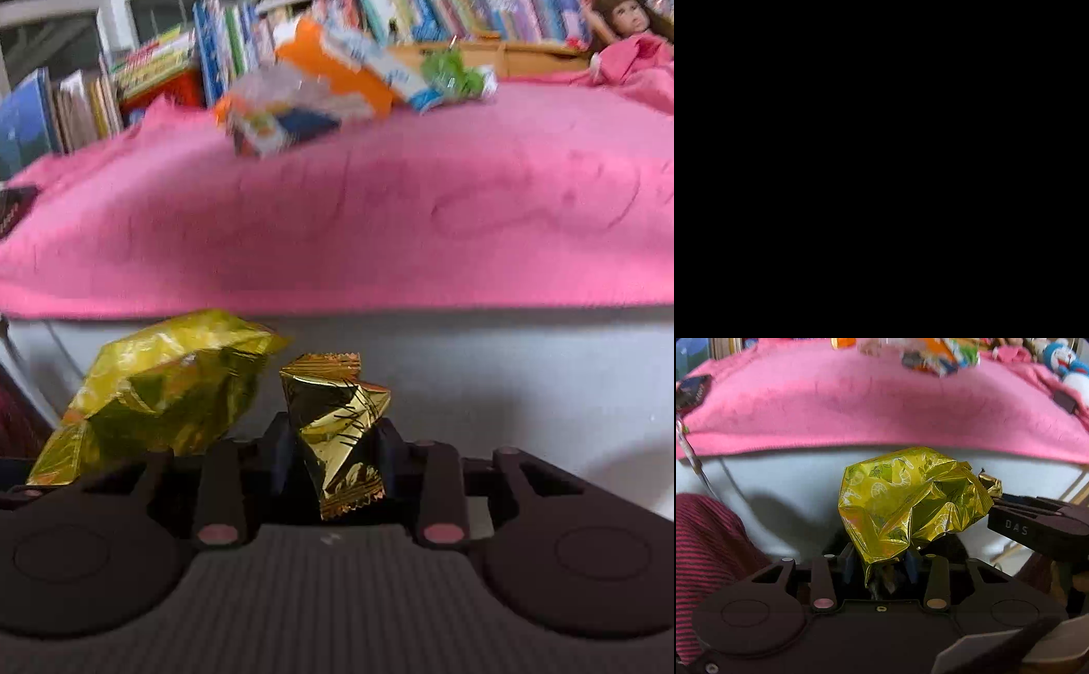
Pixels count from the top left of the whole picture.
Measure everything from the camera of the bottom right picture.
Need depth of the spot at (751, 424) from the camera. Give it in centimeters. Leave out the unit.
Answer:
19.1
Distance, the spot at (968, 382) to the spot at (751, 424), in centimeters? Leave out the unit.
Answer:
28.5
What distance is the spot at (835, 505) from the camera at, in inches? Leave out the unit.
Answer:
16.3
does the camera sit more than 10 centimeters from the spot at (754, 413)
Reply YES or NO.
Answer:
YES
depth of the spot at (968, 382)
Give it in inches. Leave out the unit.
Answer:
7.9
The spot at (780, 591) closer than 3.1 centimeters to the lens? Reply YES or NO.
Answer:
NO
